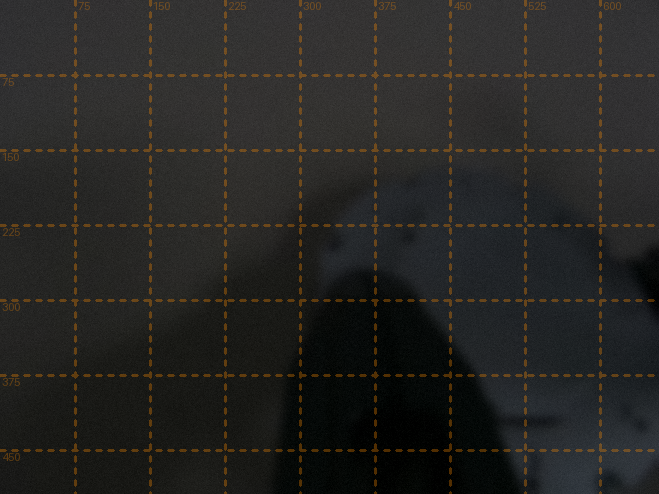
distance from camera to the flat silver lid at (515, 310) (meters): 0.110
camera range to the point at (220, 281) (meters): 0.124
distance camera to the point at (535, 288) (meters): 0.115
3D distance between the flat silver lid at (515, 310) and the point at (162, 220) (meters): 0.106
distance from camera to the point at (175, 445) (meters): 0.101
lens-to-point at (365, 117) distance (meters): 0.177
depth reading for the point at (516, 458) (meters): 0.090
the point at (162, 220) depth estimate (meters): 0.125
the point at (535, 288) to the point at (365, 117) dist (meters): 0.102
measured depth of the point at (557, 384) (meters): 0.101
